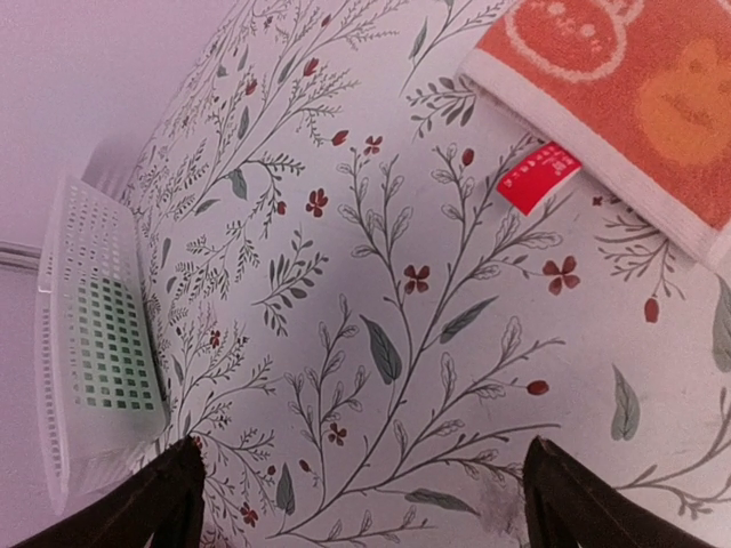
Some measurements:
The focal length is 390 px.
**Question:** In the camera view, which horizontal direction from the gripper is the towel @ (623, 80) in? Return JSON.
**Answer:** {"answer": "right"}

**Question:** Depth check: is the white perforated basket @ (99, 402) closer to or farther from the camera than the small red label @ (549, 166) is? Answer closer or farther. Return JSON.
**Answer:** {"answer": "farther"}

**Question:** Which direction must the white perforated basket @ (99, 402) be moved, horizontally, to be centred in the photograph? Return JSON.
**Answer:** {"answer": "right"}

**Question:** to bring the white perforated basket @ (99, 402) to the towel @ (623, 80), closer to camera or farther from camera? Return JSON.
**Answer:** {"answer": "closer"}

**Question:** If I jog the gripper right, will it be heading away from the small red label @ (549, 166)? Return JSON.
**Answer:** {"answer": false}

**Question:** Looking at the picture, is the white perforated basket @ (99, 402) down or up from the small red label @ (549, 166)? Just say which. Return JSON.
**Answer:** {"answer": "down"}

